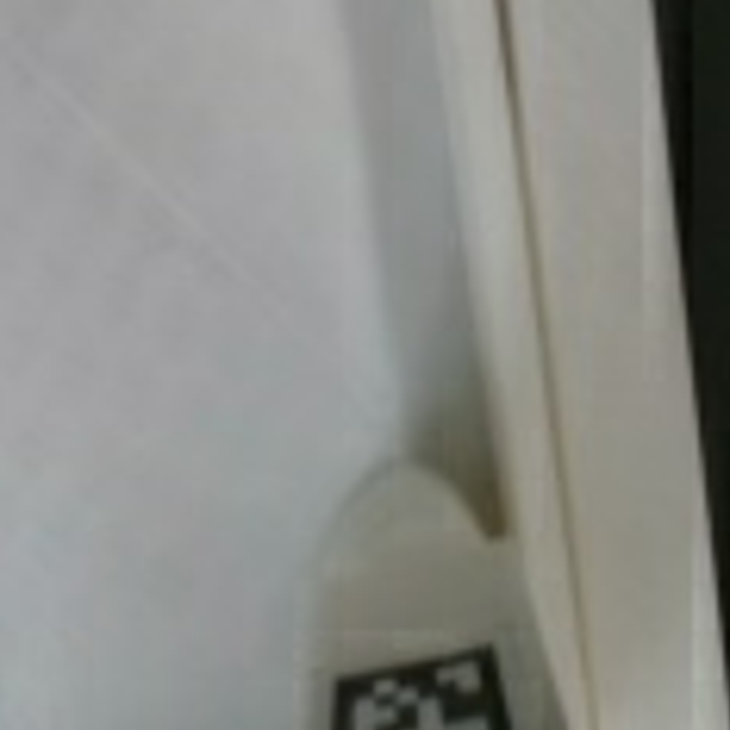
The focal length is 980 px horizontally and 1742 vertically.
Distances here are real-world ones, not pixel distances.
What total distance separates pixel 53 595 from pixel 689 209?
119mm

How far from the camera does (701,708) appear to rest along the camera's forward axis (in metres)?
0.152

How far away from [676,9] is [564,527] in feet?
0.196

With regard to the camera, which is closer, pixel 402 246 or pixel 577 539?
pixel 577 539

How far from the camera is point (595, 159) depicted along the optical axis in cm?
14.5

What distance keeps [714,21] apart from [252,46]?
0.266 ft

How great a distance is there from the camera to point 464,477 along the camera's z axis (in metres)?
0.174

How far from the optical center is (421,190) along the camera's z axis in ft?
0.560

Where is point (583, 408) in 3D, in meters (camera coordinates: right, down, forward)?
(0.033, 0.004, 0.148)

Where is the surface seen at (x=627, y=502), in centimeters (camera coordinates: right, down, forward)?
(4.0, 1.2, 14.9)

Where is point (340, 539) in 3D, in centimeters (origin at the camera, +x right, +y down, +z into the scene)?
(-0.4, 1.7, 17.0)

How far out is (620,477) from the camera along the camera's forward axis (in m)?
0.149

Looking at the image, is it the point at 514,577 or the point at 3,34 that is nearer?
the point at 514,577

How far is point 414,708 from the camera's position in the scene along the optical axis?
11.2 centimetres

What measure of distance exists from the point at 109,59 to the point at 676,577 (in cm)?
10.4

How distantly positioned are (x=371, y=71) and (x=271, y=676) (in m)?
0.063

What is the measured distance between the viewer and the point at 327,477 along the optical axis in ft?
0.570

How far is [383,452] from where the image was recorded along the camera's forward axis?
0.174m

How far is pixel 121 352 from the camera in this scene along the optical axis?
172mm

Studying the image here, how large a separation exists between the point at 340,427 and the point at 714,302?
0.226 ft
